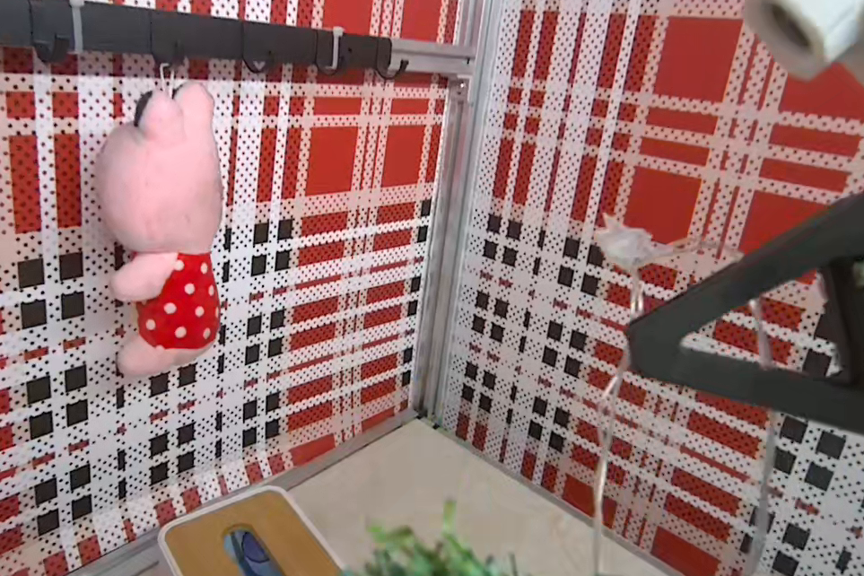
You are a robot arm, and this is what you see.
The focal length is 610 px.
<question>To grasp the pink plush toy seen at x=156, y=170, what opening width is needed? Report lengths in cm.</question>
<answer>7.5 centimetres wide.</answer>
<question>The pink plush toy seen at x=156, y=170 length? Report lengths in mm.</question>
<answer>Best guess, 187 millimetres.</answer>
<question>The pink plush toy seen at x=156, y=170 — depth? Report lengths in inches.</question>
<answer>16.4 inches.</answer>
